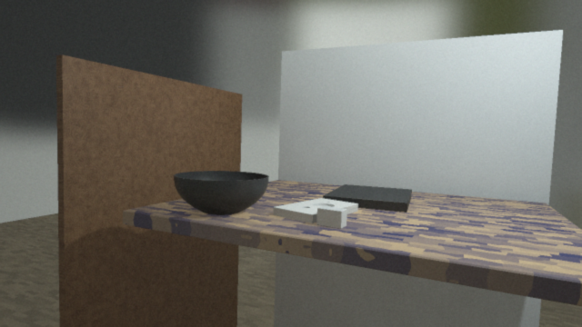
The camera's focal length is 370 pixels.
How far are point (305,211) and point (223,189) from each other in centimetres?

16 cm

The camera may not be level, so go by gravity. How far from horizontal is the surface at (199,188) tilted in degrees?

79 deg

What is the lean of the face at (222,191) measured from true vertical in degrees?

14 deg

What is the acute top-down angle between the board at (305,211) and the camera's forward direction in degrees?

39 deg

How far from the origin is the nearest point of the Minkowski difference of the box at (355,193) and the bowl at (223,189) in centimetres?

16 cm

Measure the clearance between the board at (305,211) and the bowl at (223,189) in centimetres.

3 cm

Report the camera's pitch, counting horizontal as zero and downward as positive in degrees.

4 deg

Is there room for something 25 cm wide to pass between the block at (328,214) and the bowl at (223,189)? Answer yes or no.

no

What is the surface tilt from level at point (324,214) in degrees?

90 deg

